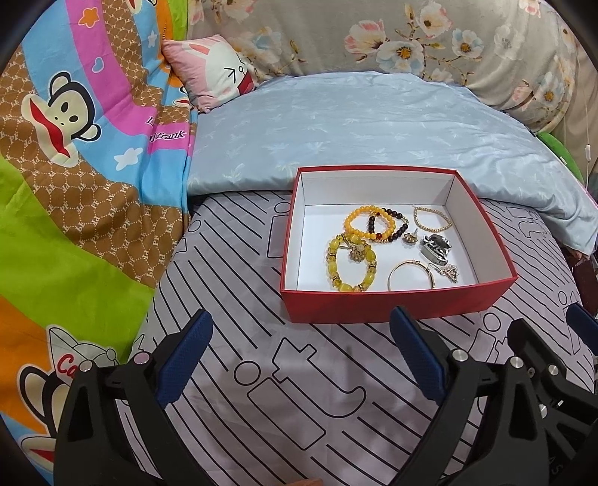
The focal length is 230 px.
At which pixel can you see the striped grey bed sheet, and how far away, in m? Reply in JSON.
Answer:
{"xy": [240, 300], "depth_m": 0.244}

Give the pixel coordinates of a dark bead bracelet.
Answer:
(404, 227)

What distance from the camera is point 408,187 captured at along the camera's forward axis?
11.52 inches

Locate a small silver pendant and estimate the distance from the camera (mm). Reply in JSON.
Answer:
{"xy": [449, 271], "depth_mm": 231}

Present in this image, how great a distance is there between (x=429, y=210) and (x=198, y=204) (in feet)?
1.265

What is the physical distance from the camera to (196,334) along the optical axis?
8.5cm

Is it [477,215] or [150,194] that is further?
[150,194]

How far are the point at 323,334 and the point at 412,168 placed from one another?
237 millimetres

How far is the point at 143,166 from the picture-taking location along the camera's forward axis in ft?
1.147

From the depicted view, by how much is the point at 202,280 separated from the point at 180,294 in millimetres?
34

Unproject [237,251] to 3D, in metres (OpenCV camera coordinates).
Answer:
(-0.079, 0.012, 0.291)

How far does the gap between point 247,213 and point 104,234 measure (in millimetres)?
243

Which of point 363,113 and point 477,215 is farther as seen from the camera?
point 363,113

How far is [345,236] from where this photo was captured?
0.282 meters

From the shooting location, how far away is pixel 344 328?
21.1 centimetres

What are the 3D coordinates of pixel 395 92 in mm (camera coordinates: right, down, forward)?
(354, -555, 661)

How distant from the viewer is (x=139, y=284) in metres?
0.298

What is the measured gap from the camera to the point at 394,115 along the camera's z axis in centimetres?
48.5

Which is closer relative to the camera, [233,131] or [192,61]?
[233,131]

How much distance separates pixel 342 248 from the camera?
275 mm
